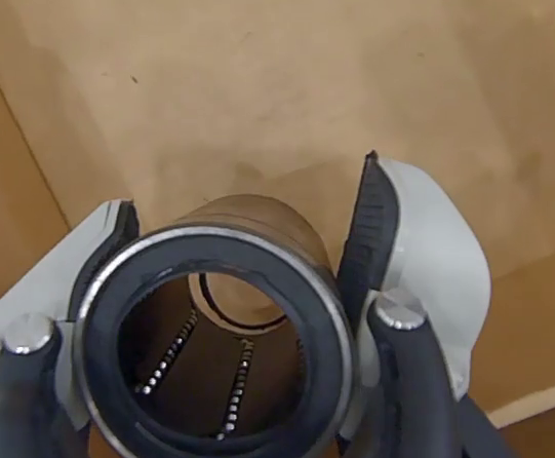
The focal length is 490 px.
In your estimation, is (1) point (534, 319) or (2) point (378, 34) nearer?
(1) point (534, 319)

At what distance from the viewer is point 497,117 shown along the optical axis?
0.17 m

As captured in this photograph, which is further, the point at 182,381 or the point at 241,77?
the point at 241,77

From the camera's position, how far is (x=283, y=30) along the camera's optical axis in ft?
0.55

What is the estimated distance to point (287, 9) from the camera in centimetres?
16.6

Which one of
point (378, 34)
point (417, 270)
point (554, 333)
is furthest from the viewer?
point (378, 34)

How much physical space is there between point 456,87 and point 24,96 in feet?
0.52

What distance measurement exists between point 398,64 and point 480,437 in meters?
0.12

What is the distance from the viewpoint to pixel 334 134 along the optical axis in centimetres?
17.3

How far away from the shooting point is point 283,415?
97mm

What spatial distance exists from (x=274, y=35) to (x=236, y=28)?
1.4cm

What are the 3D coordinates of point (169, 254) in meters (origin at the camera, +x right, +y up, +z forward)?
(-0.021, -0.005, 0.092)

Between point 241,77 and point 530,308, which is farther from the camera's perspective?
point 241,77

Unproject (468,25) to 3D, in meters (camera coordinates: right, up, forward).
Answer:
(0.063, 0.068, 0.162)

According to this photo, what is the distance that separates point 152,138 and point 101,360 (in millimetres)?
106

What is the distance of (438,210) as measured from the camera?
0.10m

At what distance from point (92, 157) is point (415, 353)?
0.14 meters

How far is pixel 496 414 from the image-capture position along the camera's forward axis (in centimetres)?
11.8

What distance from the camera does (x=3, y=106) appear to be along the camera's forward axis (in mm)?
177

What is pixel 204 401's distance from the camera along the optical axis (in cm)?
10.9

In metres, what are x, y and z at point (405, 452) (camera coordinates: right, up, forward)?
(0.017, -0.031, 0.070)

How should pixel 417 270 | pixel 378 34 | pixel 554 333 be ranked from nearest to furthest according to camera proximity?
pixel 417 270, pixel 554 333, pixel 378 34
